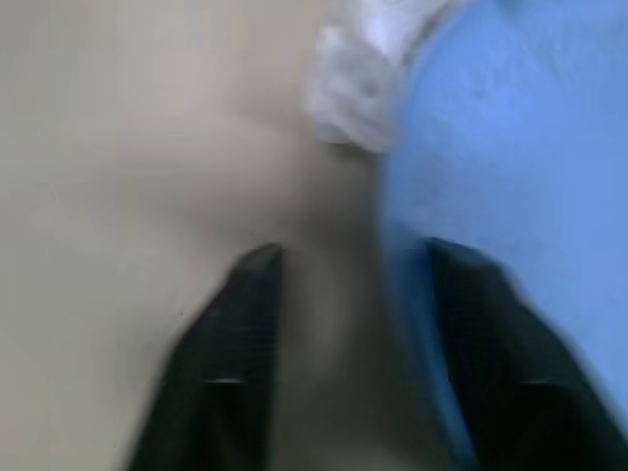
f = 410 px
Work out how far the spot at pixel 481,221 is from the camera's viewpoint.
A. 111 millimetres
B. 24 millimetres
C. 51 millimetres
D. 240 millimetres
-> A.
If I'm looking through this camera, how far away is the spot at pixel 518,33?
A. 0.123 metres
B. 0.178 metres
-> A.
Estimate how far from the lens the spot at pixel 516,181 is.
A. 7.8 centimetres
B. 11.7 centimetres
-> B.
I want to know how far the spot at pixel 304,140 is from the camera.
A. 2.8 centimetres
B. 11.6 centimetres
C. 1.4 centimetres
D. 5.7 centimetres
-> B.
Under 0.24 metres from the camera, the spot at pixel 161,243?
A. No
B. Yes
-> B.
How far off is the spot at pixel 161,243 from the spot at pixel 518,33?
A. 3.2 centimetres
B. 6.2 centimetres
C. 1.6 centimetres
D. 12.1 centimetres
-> D.
